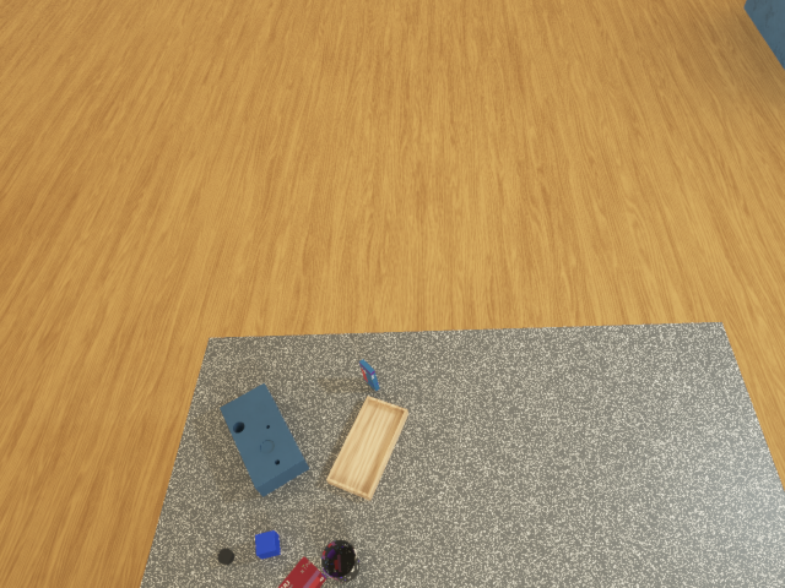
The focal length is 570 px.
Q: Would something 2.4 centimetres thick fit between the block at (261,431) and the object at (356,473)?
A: yes
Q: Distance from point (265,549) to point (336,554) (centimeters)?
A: 11.5 centimetres
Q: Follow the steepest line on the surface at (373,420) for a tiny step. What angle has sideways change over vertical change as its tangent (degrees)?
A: 90°
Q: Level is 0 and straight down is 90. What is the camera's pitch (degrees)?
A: 52°
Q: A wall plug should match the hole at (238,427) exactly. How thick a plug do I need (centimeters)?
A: 2.2 centimetres
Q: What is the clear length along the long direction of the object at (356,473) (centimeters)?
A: 16.3 centimetres
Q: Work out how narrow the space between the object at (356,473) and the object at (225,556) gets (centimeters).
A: 18.9 centimetres
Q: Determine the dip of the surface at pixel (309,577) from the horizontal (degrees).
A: 0°
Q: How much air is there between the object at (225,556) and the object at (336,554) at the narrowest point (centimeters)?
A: 16.4 centimetres
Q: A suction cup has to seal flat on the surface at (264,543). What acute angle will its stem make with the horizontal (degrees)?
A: 90°
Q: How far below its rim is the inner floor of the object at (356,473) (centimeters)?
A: 1.4 centimetres
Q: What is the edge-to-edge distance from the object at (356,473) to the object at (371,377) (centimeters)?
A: 2.1 centimetres
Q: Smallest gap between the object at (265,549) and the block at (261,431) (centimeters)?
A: 7.1 centimetres
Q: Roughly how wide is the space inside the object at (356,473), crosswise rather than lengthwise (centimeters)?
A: 7.4 centimetres
